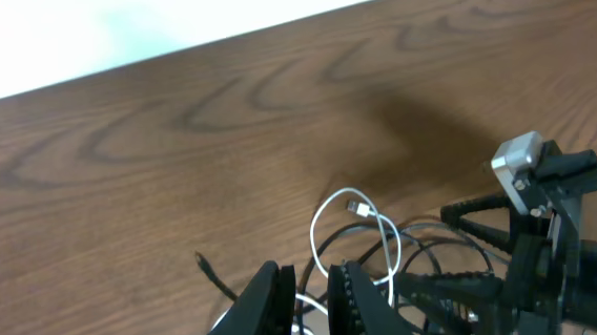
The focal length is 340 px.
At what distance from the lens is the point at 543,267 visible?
202mm

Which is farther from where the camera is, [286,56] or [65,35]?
[286,56]

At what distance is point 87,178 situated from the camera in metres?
0.397

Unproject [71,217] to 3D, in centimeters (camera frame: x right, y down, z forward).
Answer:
(-24.7, 5.5, 38.2)

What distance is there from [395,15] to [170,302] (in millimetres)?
507

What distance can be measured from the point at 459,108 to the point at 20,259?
56.9 centimetres

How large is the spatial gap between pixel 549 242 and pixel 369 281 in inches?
7.93

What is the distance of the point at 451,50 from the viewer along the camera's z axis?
52.0 centimetres

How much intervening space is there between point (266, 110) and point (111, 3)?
0.203 meters

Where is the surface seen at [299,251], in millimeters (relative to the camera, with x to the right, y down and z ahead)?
(1, 97, 399)

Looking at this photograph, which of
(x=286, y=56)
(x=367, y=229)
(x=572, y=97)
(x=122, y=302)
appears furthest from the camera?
(x=572, y=97)

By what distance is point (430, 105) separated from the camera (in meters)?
0.484

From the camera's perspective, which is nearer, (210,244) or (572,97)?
(210,244)

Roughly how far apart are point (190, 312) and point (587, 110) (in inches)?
25.19

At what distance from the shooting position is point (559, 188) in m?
0.187

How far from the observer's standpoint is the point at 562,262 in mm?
202

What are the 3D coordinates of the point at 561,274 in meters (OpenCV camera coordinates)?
(0.157, 0.064, 0.196)

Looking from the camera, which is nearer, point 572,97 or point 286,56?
point 286,56

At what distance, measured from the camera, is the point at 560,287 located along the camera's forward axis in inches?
7.52

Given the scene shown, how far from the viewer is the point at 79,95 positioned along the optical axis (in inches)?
16.77

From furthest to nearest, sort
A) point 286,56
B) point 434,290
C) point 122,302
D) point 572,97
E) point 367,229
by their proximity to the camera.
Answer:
point 572,97 > point 286,56 > point 367,229 > point 122,302 > point 434,290

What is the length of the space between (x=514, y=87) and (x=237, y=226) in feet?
1.525

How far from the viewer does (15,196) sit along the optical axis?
0.383 meters
